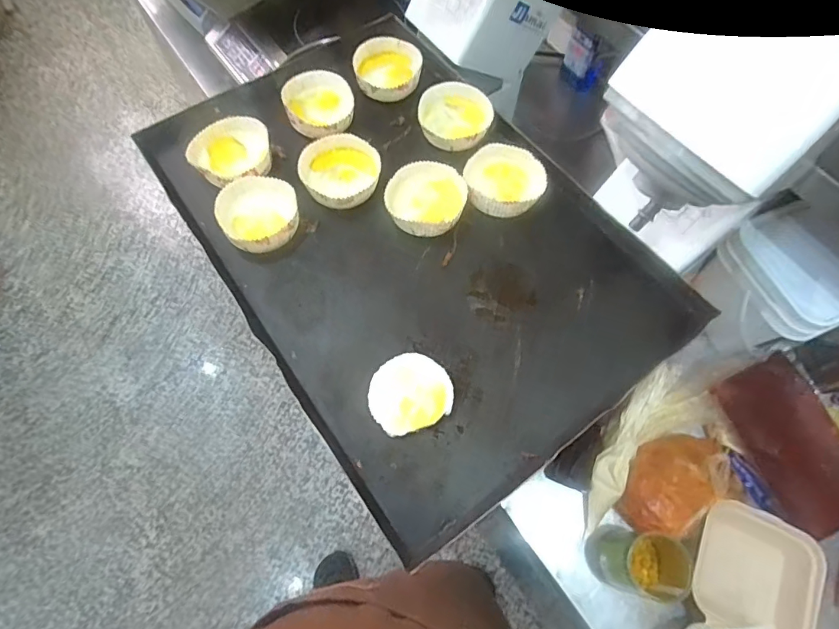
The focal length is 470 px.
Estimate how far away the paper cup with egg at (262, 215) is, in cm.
53.2
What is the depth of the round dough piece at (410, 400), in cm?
46.0
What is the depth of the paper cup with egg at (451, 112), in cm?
60.0
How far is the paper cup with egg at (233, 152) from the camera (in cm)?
56.6
